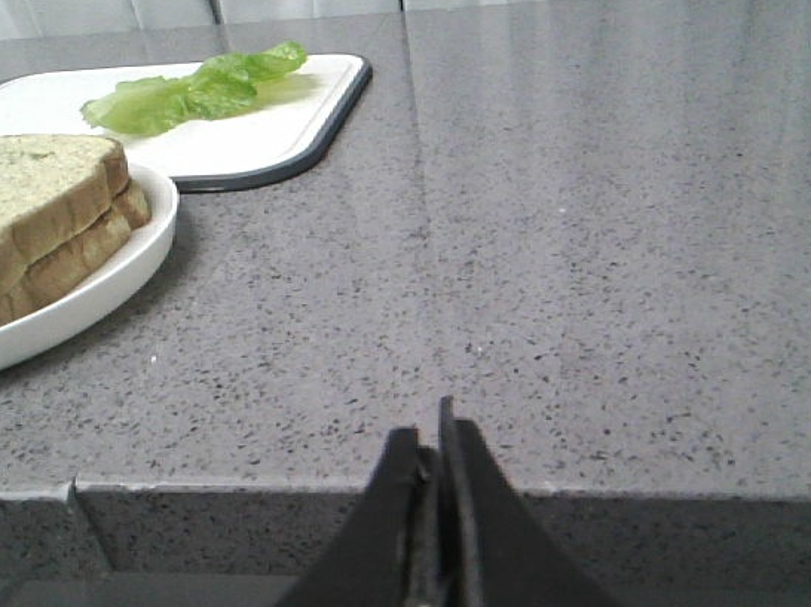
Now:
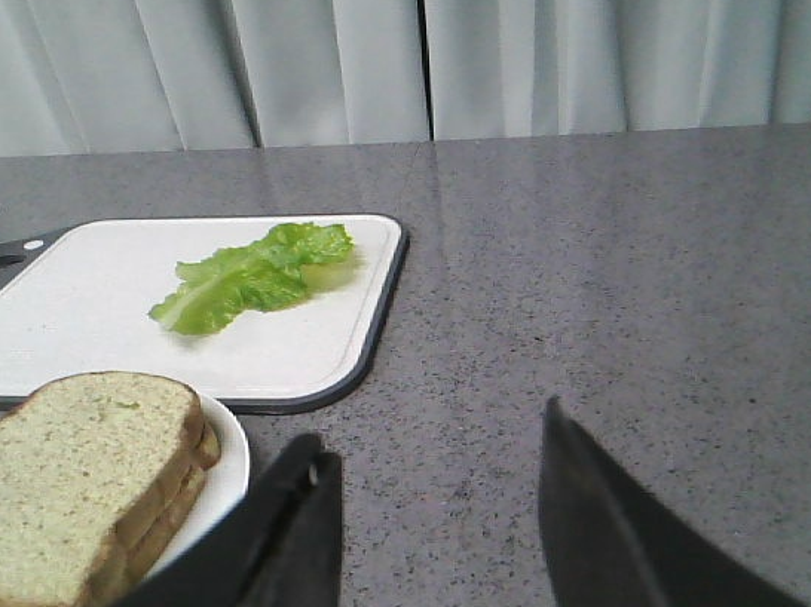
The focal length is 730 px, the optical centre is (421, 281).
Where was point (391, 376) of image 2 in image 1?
[345, 161]
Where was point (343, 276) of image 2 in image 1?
[299, 94]
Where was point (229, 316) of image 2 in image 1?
[171, 123]
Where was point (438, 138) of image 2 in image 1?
[409, 9]
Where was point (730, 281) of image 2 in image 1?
[715, 80]
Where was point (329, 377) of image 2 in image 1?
[276, 158]
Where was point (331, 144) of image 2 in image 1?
[296, 19]
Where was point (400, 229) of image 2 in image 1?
[362, 61]
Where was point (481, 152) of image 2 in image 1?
[454, 16]
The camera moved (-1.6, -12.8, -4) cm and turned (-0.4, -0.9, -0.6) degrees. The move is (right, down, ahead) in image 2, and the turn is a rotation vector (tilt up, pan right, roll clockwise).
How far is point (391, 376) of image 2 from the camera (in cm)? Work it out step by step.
Same point in image 1: (345, 161)
Lens distortion: small
Without the rotation = (345, 161) rotated by (0.4, 0.9, 0.6) degrees = (358, 155)
Shift in y = 155 − 376 = -221 px
Pixels from centre = 155 − 281 = -126 px
Depth = (focal length × move down − pixels from centre × move ahead) / shift = (730 × (-12.8) − (-126) × (-4)) / (-221) = (-9344 − 504) / (-221) = -9848 / (-221) = 44.6 cm
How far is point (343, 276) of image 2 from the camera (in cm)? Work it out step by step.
Same point in image 1: (299, 94)
Lens distortion: small
Without the rotation = (299, 94) rotated by (0.4, 0.9, 0.6) degrees = (313, 88)
Shift in y = 88 − 276 = -188 px
Pixels from centre = 88 − 281 = -193 px
Depth = (focal length × move down − pixels from centre × move ahead) / shift = (730 × (-12.8) − (-193) × (-4)) / (-188) = (-9344 − 772) / (-188) = -10116 / (-188) = 53.8 cm
